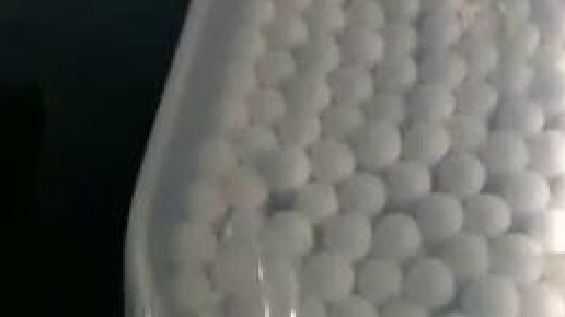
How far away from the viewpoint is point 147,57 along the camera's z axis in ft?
0.546

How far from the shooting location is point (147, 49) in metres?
0.167

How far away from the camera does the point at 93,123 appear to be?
16.2 centimetres

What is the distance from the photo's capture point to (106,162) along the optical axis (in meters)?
0.159

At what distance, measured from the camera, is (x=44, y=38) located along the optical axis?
0.170 metres

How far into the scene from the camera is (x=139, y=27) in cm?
16.9

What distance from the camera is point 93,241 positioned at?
154 mm
